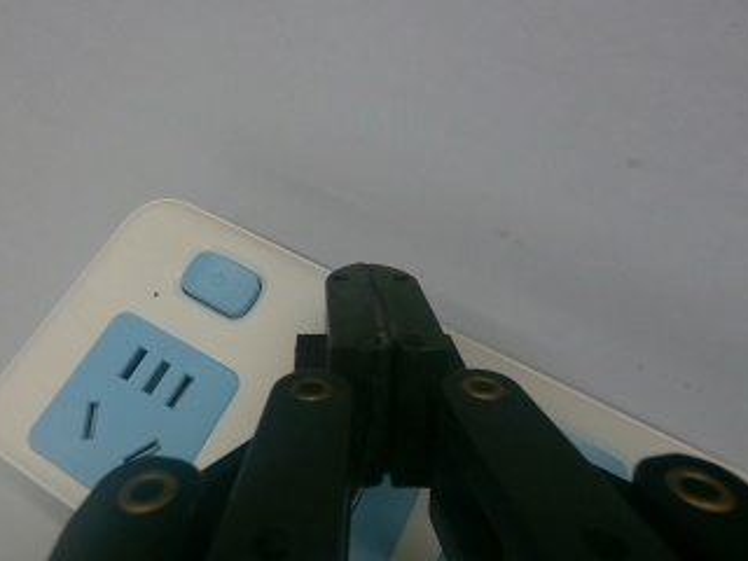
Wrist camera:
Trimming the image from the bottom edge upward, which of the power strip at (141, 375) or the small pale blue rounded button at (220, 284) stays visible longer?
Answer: The small pale blue rounded button.
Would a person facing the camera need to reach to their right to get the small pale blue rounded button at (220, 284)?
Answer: Yes.
